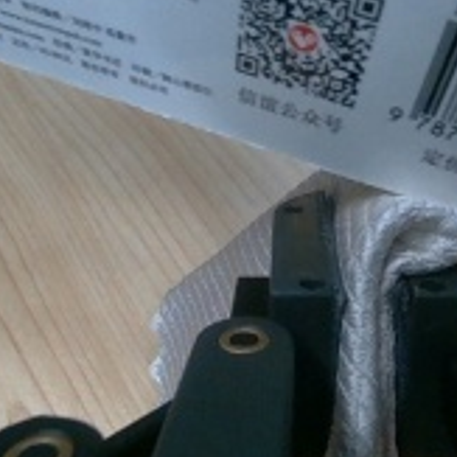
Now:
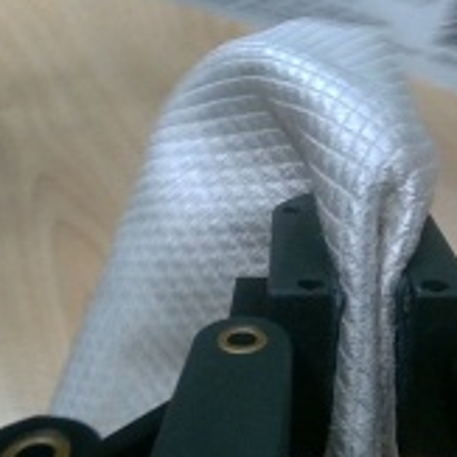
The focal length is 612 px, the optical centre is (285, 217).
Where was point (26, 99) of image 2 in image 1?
out of view
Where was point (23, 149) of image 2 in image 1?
out of view
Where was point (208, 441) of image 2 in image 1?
on the gripper
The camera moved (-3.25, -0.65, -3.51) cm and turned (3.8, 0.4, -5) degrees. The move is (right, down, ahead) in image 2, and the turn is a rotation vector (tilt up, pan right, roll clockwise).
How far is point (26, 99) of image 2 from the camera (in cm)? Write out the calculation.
In image 1: out of view, so can't triangulate
Depth ≈ 29.2 cm
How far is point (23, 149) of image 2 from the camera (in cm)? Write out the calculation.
In image 1: out of view, so can't triangulate
Depth ≈ 27.0 cm
